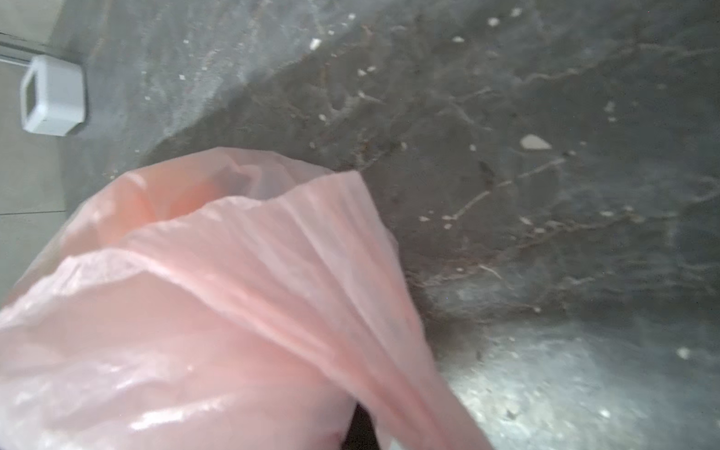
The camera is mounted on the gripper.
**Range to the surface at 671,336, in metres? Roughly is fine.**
0.10 m

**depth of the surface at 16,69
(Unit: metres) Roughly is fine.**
0.53 m

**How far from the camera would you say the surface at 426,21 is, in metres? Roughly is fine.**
0.13 m

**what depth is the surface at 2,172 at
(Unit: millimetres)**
511 mm

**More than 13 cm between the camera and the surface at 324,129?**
yes

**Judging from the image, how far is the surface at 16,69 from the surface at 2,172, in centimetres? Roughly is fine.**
19 cm

